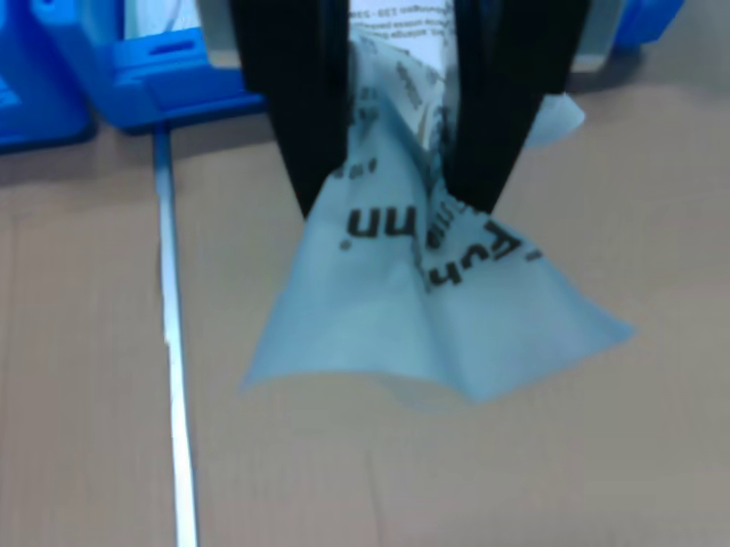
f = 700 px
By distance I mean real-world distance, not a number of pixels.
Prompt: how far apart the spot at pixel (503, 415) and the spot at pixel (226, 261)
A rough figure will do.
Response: Estimated: 15 centimetres.

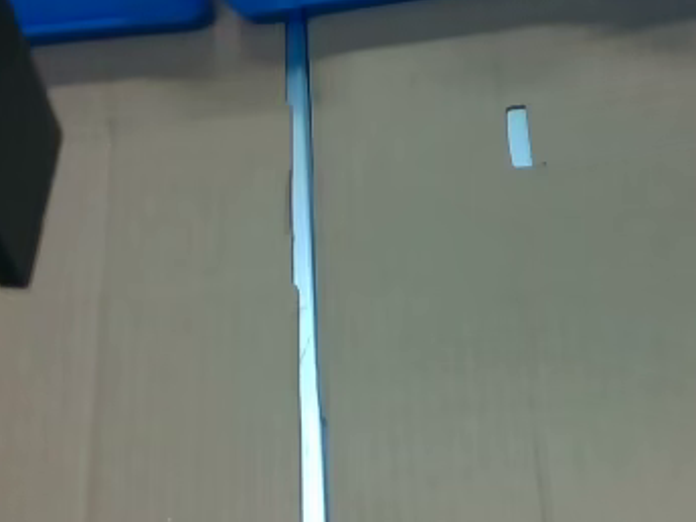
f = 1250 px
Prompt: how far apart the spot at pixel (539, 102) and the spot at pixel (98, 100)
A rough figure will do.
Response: Estimated: 18 centimetres.

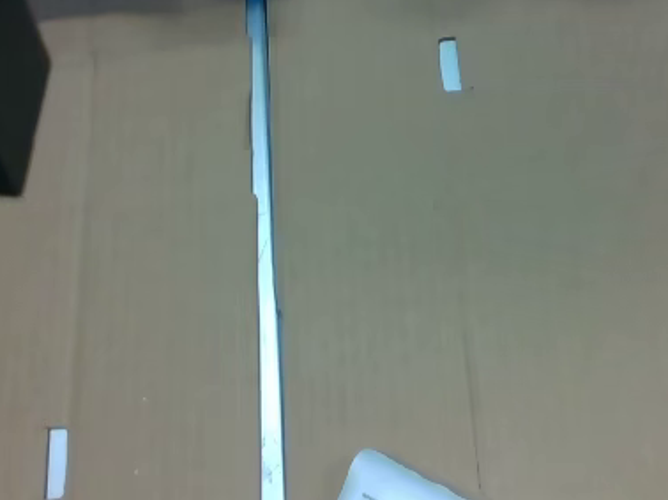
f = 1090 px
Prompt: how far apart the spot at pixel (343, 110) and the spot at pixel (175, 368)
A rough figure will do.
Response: Estimated: 13 centimetres.

